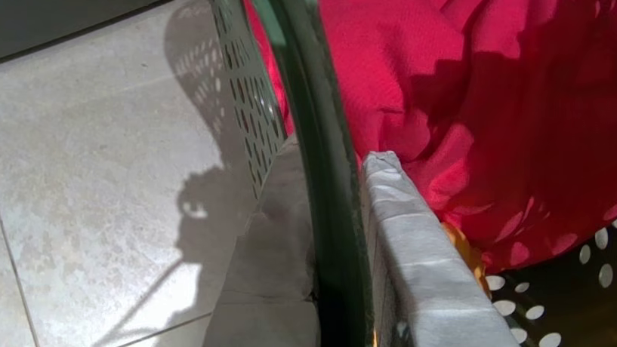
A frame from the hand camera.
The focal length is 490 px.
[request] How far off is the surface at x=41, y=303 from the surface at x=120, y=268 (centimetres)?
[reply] 10.5 centimetres
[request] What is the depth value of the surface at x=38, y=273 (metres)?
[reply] 0.614 metres
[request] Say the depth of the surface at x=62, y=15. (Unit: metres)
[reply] 0.611 metres
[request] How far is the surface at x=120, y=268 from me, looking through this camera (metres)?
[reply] 0.631 metres
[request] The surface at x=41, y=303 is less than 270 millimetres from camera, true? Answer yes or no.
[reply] no
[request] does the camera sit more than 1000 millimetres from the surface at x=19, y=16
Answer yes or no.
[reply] no
